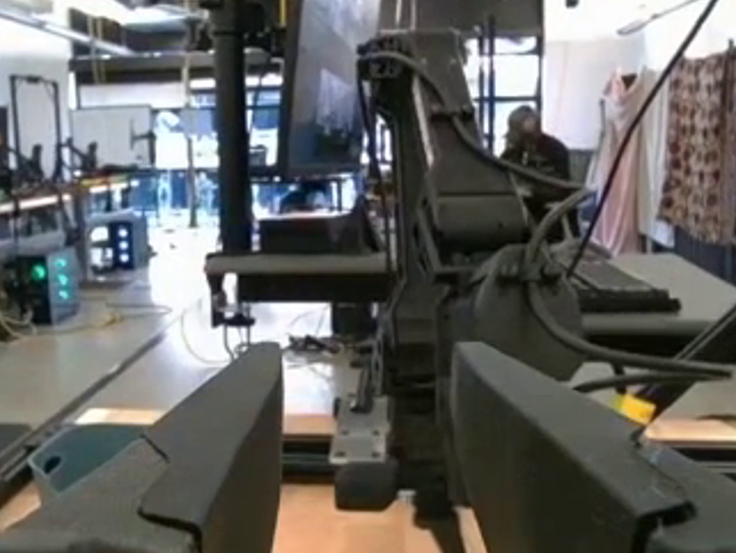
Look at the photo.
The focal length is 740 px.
**For the log: distance between pixel 30,301 and pixel 33,10? Report lengths in feet.**
Estimated: 6.7 ft.

**How much more distant than pixel 239,164 is pixel 33,10? Report lengths in feet.**
12.7 ft farther.

**what is distance of pixel 79,90 to the camera
Report lengths in feet.**
It's 17.0 ft away.

**Distance of pixel 179,170 relative to pixel 49,35? Report lengths in feet.**
Close to 4.3 ft.

**How far does pixel 83,113 lie from the point of view of this shot? Report lengths in feet.**
It's about 16.7 ft away.

**So how far is pixel 83,113 from pixel 239,164? Report lengths in feet.**
Roughly 14.8 ft in a straight line.

